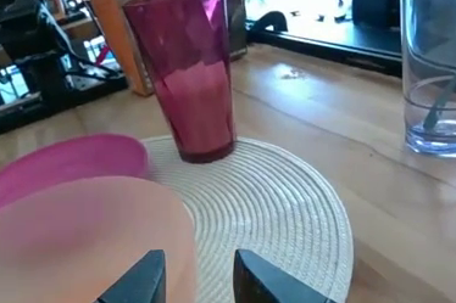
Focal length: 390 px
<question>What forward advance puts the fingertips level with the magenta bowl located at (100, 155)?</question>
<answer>0.362 m.</answer>
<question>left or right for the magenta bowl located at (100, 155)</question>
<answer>Left.</answer>
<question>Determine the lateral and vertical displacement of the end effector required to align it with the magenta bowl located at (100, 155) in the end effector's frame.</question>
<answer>Left by 0.102 m, then down by 0.052 m.</answer>
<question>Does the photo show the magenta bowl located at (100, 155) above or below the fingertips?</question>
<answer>Above.</answer>
